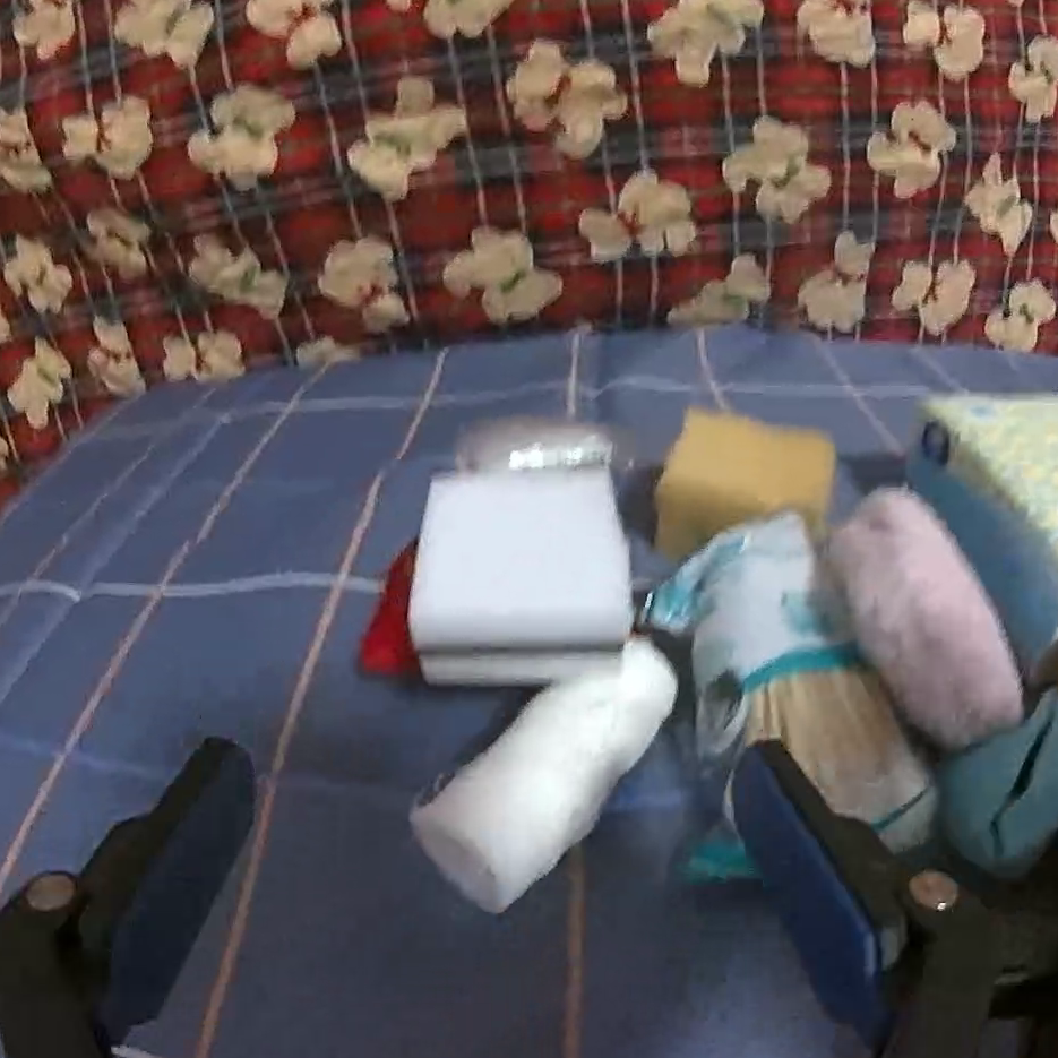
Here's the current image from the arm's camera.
Input: If this photo were flipped vertically, top to bottom, would the yellow sponge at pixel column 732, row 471 be on the left or right side of the white gauze roll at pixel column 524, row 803?
Output: right
Input: Would someone who claims the yellow sponge lies right of the image centre be mistaken?
Output: no
Input: Sweeping upward from the bottom border of the picture, would the yellow sponge be reached before the white gauze roll?
Output: no
Input: When handing tools across in bottom-to-top image order, which of the white gauze roll or the yellow sponge passes over last?
Output: the yellow sponge
